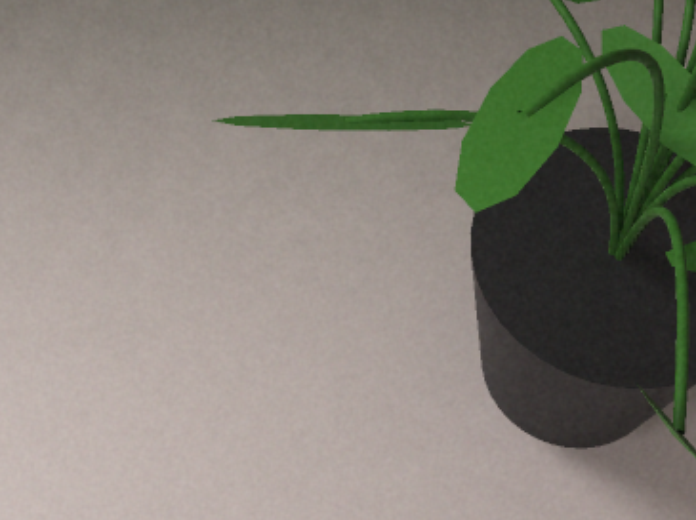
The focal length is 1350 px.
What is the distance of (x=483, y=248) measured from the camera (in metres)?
0.61

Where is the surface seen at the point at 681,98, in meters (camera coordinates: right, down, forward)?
(0.126, -0.061, 0.509)

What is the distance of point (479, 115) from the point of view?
385 mm

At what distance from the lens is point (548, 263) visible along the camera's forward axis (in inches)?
24.11

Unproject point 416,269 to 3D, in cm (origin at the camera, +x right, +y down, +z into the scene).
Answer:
(3.8, 0.5, 74.9)

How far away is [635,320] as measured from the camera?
600 mm

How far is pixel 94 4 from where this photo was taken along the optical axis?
0.83 meters

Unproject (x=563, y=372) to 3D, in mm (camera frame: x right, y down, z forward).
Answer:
(93, 49, 587)

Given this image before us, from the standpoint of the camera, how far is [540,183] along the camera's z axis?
2.078ft

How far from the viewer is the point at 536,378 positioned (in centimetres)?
61.5

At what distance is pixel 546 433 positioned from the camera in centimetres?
68.7

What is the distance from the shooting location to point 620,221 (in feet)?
1.98
